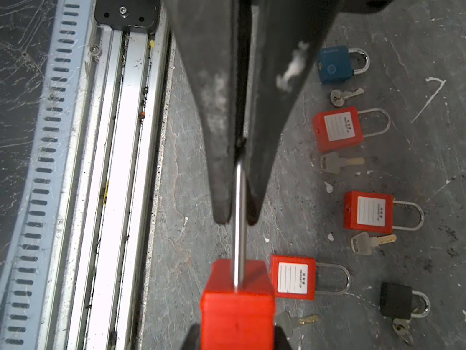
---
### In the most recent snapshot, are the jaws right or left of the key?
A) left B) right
A

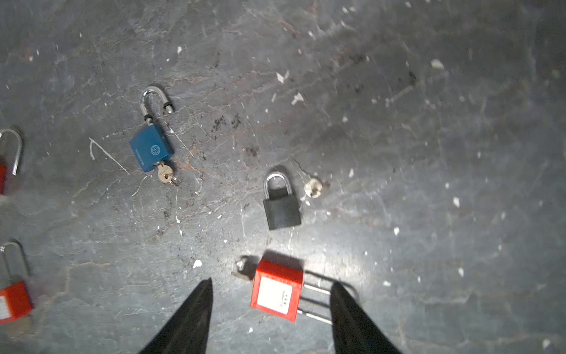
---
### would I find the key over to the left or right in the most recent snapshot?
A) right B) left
B

